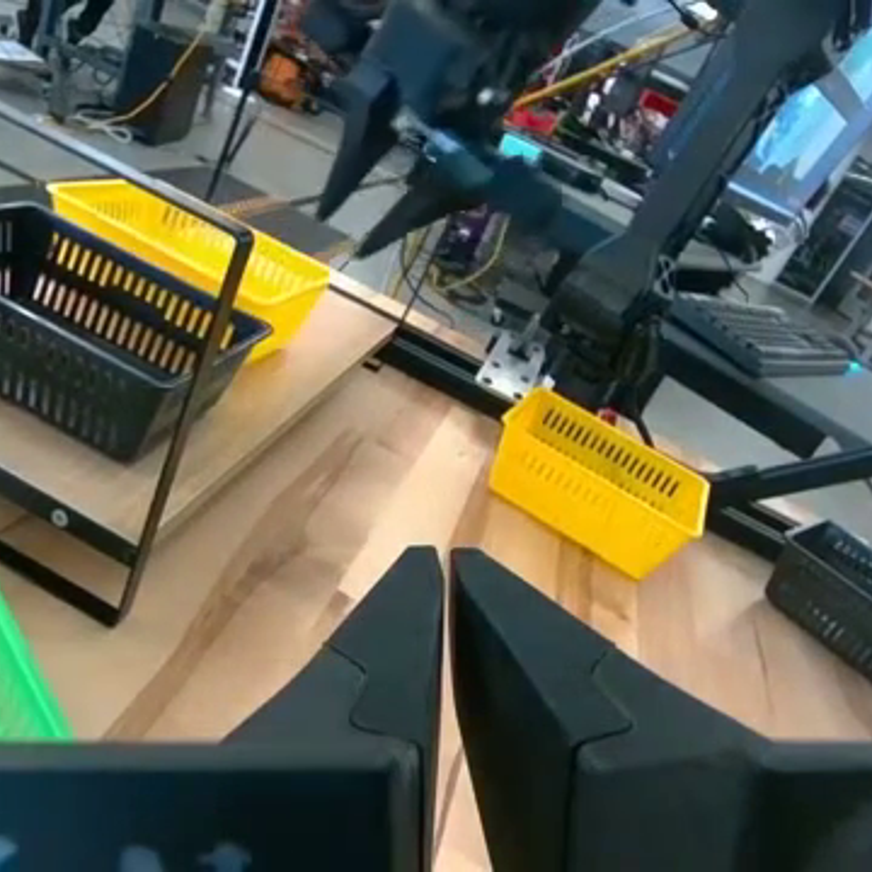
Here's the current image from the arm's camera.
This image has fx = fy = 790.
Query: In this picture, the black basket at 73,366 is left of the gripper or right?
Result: Left, that's it.
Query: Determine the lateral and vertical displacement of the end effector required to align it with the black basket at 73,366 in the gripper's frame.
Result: Go 14 centimeters left and 3 centimeters down.
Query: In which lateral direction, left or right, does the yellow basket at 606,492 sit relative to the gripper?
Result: Right, I think.
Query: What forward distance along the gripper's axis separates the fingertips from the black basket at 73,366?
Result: Approx. 23 centimeters.
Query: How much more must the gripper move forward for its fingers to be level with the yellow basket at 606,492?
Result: Roughly 39 centimeters.
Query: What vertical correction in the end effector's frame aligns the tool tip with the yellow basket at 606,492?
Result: It's 16 centimeters down.
